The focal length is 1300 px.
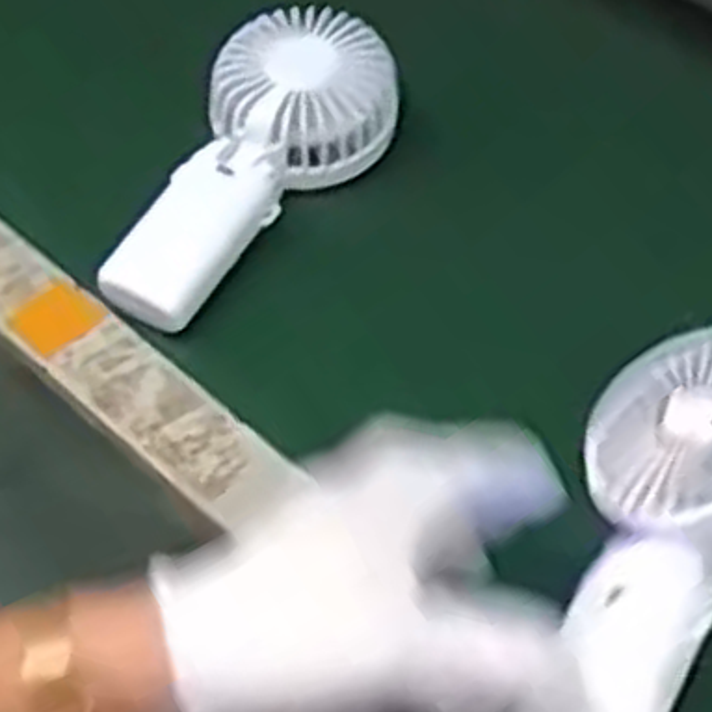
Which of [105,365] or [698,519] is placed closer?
[698,519]

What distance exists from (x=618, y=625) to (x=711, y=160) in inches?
10.83

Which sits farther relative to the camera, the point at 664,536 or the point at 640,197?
the point at 640,197

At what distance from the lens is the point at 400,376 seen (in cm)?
66.3

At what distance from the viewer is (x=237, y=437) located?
52.4 centimetres

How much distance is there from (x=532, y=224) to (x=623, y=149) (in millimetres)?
54

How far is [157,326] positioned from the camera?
22.09 inches

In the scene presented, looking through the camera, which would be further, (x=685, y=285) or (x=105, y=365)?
(x=685, y=285)

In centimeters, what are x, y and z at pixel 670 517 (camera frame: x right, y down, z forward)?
(10.7, 5.5, 46.1)

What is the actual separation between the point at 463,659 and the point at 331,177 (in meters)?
0.278

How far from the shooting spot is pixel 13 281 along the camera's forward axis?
56.2cm

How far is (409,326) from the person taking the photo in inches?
25.47

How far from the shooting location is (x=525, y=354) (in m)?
0.674

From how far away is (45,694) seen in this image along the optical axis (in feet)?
1.183

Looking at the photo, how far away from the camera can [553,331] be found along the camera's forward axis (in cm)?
67.3

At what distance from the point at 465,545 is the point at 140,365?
0.605 ft

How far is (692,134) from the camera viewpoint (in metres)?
0.627

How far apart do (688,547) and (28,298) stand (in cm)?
29.2

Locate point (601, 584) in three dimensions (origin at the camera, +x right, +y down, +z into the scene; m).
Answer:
(0.083, 0.078, 0.460)

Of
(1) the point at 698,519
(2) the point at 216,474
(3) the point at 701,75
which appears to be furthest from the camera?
(3) the point at 701,75

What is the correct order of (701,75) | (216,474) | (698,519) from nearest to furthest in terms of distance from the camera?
(698,519), (216,474), (701,75)

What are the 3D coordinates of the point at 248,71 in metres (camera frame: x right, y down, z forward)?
(-0.051, -0.133, 0.605)

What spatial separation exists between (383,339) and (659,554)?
0.221 m
